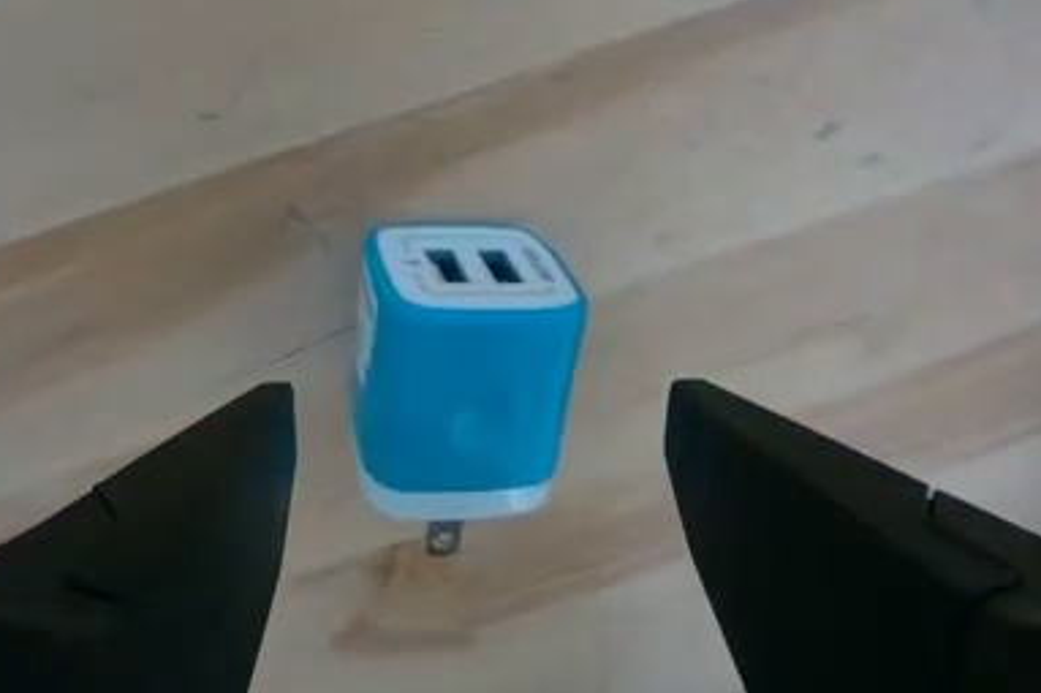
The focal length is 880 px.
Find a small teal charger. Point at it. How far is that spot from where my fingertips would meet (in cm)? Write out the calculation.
Where the fingertips would meet: at (488, 412), depth: about 11.0 cm
Small teal charger: at (474, 303), depth: about 12.0 cm
Ahead = object depth - fingertip depth = 12.0 - 11.0 = 1.0 cm
Right of the fingertips: about -0.1 cm
Down from the fingertips: about -1.3 cm
Total distance = sqrt(ahead^2 + right^2 + down^2) = sqrt(1.0^2 + (-0.1)^2 + (-1.3)^2) = 1.6 cm
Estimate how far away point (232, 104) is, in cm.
13.5
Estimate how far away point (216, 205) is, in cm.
14.2
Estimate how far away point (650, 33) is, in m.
0.141
